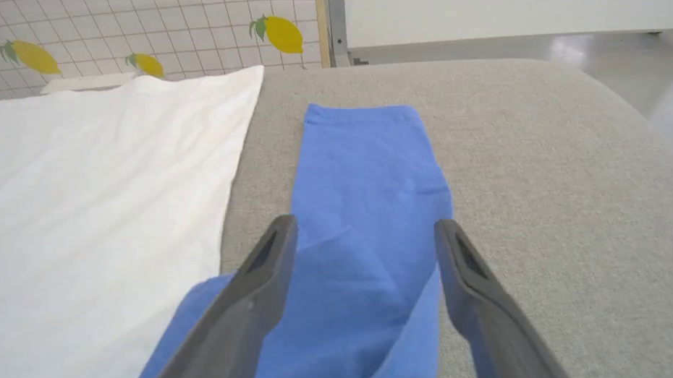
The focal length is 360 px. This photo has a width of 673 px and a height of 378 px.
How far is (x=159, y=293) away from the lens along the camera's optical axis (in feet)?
0.663

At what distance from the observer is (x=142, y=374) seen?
17.0 centimetres

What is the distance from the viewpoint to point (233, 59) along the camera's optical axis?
2.935 feet

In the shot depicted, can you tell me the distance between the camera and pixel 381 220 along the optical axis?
0.740ft

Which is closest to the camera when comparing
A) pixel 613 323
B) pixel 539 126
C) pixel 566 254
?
pixel 613 323

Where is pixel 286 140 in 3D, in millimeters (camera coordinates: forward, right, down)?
(298, -40, -40)

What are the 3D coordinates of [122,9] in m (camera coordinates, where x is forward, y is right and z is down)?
(0.799, -0.472, -0.397)

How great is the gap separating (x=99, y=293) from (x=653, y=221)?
0.338 metres

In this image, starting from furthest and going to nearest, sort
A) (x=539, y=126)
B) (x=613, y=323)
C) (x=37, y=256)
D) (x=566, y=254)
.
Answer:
1. (x=539, y=126)
2. (x=37, y=256)
3. (x=566, y=254)
4. (x=613, y=323)

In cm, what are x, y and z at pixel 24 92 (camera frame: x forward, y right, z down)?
(93.1, -80.7, -24.9)

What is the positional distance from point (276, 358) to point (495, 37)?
1.174 m

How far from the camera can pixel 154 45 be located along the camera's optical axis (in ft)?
2.820

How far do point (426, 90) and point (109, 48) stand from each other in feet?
2.759

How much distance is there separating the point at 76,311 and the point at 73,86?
904mm

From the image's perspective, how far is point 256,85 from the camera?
1.210 ft

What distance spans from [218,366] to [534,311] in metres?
0.170

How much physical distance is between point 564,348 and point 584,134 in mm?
199

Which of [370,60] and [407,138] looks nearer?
[407,138]

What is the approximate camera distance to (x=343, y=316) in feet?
0.535

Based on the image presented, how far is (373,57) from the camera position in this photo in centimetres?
111.5

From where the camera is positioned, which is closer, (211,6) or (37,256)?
(37,256)

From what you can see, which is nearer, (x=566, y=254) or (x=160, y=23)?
(x=566, y=254)

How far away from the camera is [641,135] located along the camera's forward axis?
27.9cm
